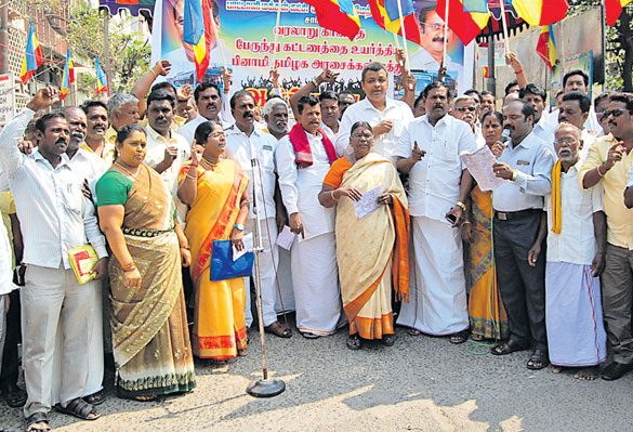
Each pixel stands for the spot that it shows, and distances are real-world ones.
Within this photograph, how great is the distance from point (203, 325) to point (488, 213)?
2379mm

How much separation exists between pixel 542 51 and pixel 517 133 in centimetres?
601

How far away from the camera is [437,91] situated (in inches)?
192

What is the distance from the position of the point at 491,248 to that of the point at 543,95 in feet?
5.74

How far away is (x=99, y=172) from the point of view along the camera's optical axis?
4027 mm

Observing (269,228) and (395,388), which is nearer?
(395,388)

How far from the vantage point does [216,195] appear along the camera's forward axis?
172 inches

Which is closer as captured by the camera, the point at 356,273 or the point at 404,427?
the point at 404,427

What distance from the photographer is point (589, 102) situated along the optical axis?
184 inches

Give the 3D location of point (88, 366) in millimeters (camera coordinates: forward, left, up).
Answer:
(3807, 1461, -960)

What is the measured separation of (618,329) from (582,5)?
1248 centimetres

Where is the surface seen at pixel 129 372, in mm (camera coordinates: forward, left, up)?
(3906, 1229, -1027)

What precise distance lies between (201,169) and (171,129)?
1.97 feet

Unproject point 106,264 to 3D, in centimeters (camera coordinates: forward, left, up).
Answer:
(378, 134, -31)

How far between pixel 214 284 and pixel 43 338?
122 cm

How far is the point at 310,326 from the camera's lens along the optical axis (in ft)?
16.6

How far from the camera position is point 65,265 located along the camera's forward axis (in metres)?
3.50

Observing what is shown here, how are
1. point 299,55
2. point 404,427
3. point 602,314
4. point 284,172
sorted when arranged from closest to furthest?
point 404,427 → point 602,314 → point 284,172 → point 299,55

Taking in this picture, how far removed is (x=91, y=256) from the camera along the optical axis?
362cm

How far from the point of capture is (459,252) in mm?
4871

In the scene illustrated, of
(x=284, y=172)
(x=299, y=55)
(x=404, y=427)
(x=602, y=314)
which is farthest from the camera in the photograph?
(x=299, y=55)

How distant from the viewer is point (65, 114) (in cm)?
380

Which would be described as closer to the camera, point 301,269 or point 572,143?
point 572,143
